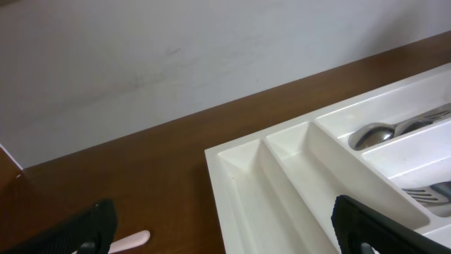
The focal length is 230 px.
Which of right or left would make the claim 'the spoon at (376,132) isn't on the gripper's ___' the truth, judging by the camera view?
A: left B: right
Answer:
A
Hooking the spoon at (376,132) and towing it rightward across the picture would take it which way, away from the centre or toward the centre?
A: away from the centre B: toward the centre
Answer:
A
